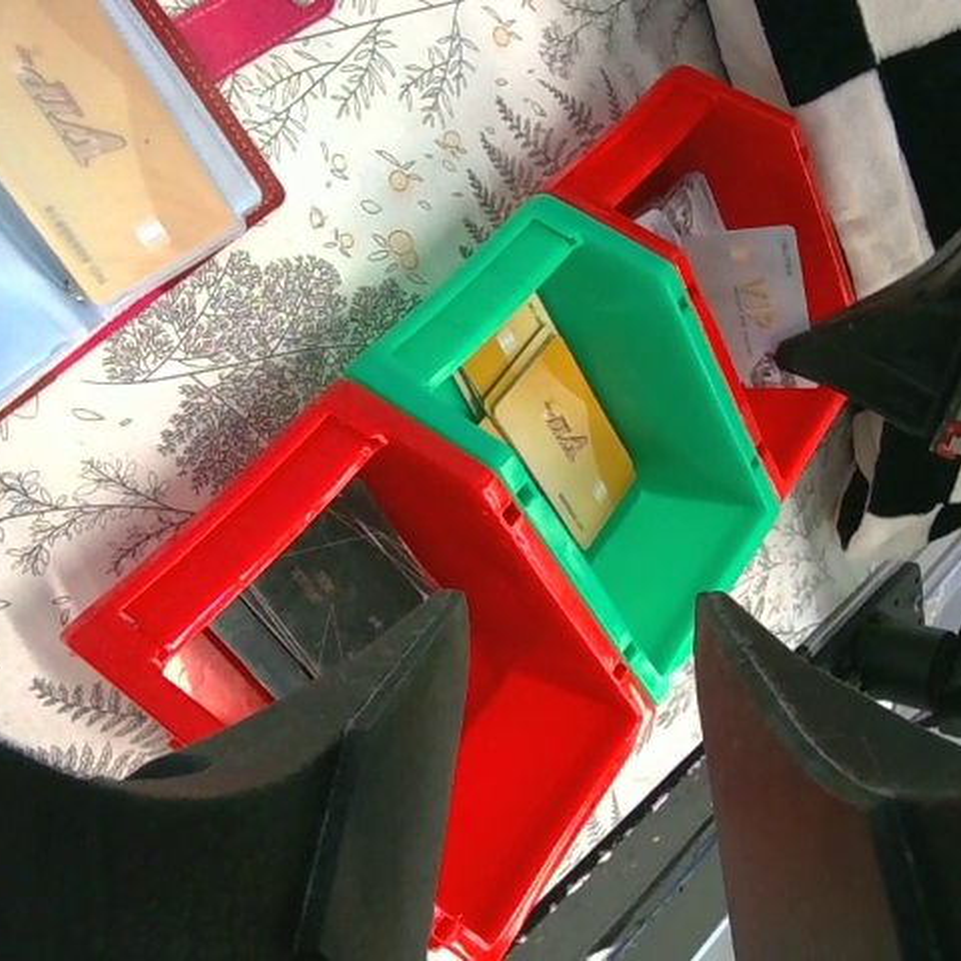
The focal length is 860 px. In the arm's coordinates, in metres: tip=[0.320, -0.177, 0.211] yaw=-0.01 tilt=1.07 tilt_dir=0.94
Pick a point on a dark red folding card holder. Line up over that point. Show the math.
Dark red folding card holder: at (207, 45)
Where the gripper would land: (186, 521)
Error right in the image ≈ 0.020 m
Error up in the image ≈ 0.156 m
Image right, in the arm's axes = (cos(yaw), sin(yaw)) = (cos(-0.01), sin(-0.01)) = (1.000, -0.010)
Image up, in the arm's axes = (-sin(yaw), cos(yaw)) = (0.010, 1.000)
Move = error right × image right + error up × image up = 0.020 × (1.000, -0.010) + 0.156 × (0.010, 1.000) = (0.022, 0.156) m
Target = tip + move = (0.320, -0.177) + (0.022, 0.156) = (0.342, -0.021) m
Length of the move = √(0.022² + 0.156²) = 0.158 m
Lined up already (within 0.02 m)? 0.158 ≥ 0.02, so no
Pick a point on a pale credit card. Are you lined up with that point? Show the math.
Pale credit card: at (29, 71)
Where the gripper would land: (186, 521)
Error right in the image ≈ -0.033 m
Error up in the image ≈ 0.130 m
Image right, in the arm's axes = (cos(yaw), sin(yaw)) = (cos(-0.01), sin(-0.01)) = (1.000, -0.010)
Image up, in the arm's axes = (-sin(yaw), cos(yaw)) = (0.010, 1.000)
Move = error right × image right + error up × image up = -0.033 × (1.000, -0.010) + 0.130 × (0.010, 1.000) = (-0.032, 0.130) m
Target = tip + move = (0.320, -0.177) + (-0.032, 0.130) = (0.288, -0.047) m
Length of the move = √((-0.032)² + 0.130²) = 0.134 m
Lined up (within 0.02 m)? 0.134 ≥ 0.02, so no
